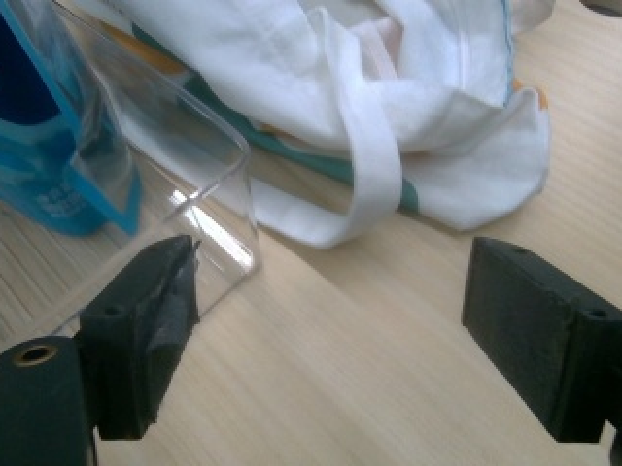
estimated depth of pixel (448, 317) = 20.0 cm
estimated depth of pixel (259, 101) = 19.3 cm
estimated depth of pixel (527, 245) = 22.2 cm
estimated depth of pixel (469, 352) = 19.1 cm
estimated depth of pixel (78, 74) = 15.8 cm
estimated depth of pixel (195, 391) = 17.9 cm
